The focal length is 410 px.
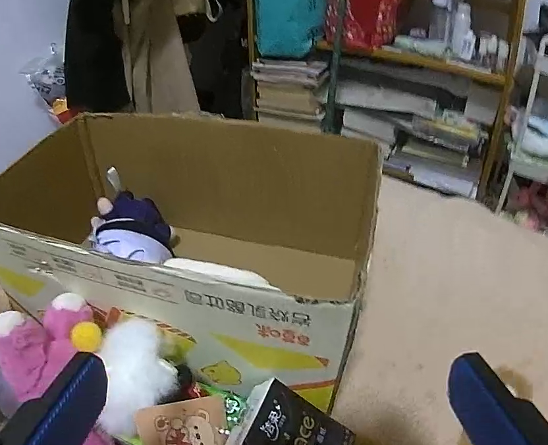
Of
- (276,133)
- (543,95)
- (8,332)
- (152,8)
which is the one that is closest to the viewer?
(8,332)

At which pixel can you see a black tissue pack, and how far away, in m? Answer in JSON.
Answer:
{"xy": [294, 441], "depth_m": 0.182}

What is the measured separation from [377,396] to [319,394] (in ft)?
0.18

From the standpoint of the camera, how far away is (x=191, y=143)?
30.0 centimetres

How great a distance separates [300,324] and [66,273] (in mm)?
127

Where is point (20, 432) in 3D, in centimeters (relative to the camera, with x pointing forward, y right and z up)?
(6.4, -5.3, -4.3)

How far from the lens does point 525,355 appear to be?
0.25 m

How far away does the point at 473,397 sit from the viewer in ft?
0.28

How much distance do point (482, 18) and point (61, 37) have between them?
126.8 centimetres

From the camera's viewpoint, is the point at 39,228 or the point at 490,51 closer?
the point at 39,228

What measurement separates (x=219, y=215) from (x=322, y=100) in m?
0.80

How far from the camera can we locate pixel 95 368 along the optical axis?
0.314 feet

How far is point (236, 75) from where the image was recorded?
1148 millimetres

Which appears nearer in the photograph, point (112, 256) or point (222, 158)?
point (112, 256)

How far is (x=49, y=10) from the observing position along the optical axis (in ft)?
3.30

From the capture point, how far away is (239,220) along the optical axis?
33.5 centimetres

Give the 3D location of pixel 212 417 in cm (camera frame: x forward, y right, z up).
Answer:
(18.5, -3.1, -9.7)

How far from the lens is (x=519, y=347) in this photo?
10.17 inches
